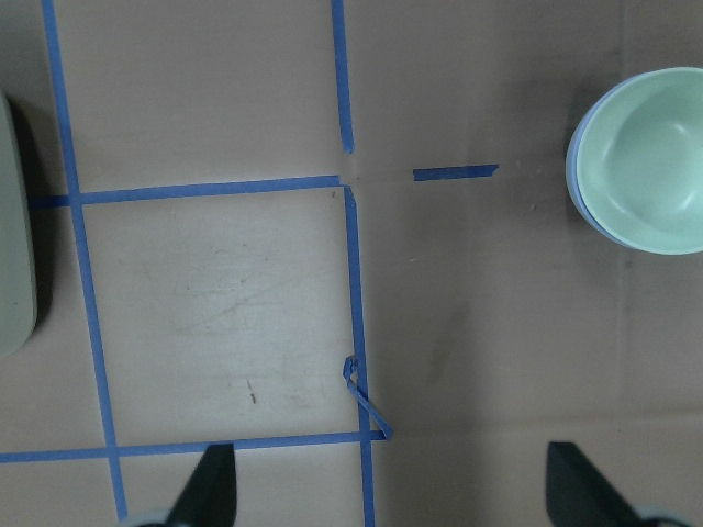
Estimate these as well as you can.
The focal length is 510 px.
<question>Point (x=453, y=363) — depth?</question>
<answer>18.5 inches.</answer>
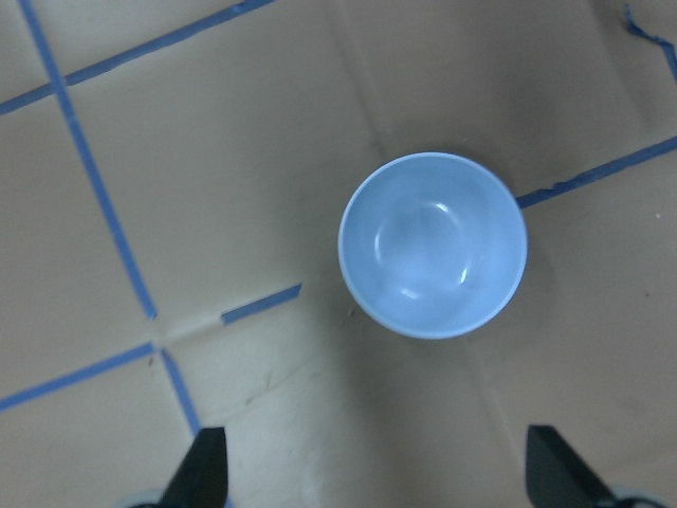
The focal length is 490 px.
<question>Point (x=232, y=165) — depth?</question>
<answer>15.0 inches.</answer>
